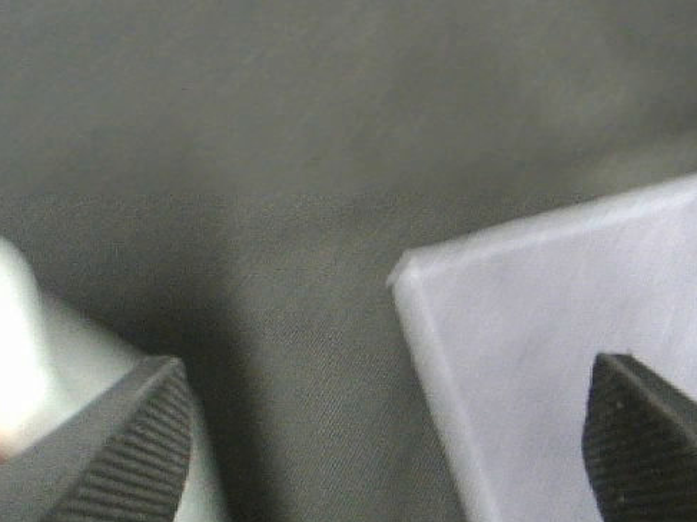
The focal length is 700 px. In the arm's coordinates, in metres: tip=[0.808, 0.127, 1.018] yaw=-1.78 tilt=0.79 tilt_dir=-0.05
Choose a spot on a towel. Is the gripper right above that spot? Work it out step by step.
Towel: at (646, 295)
Where the gripper would land: (454, 493)
Offset right in the image ≈ 0.114 m
Offset up in the image ≈ 0.107 m
Image right, in the arm's axes = (cos(yaw), sin(yaw)) = (cos(-1.78), sin(-1.78)) = (-0.208, -0.978)
Image up, in the arm's axes = (-sin(yaw), cos(yaw)) = (0.978, -0.208)
Move = offset right × image right + offset up × image up = 0.114 × (-0.208, -0.978) + 0.107 × (0.978, -0.208) = (0.081, -0.134) m
New position = tip + move = (0.808, 0.127) + (0.081, -0.134) = (0.889, -0.007) m
Length of the move = √(0.081² + (-0.134)²) = 0.157 m
Lined up (within 0.02 m)? 0.157 ≥ 0.02, so no
